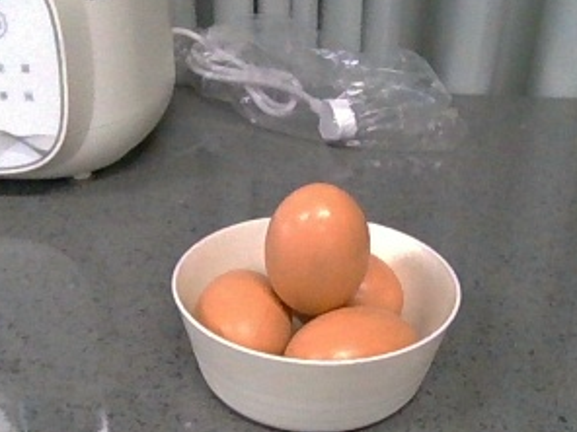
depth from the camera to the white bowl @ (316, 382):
28.1 cm.
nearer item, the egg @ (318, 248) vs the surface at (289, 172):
The egg @ (318, 248).
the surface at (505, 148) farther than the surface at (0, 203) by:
11.5 cm.
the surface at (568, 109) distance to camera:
70.7 cm.
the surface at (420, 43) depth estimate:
74.6 cm.
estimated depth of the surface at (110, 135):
50.4 cm.
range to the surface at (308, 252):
30.1 cm.
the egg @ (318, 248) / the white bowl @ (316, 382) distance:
5.2 cm.
